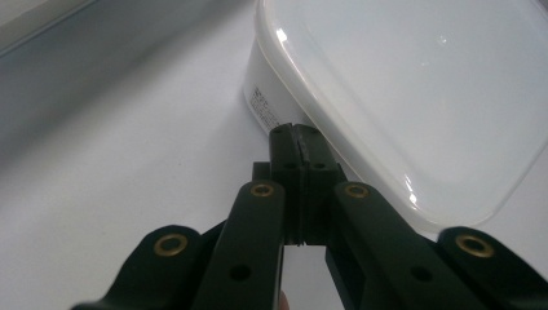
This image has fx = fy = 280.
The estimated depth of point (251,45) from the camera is 16.0 cm.
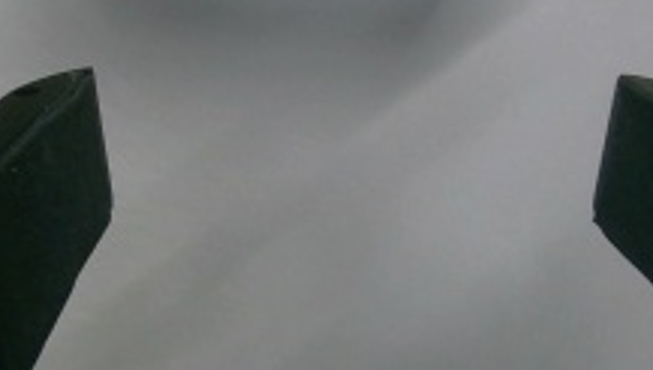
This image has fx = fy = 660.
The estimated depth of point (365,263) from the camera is 15.9 cm.
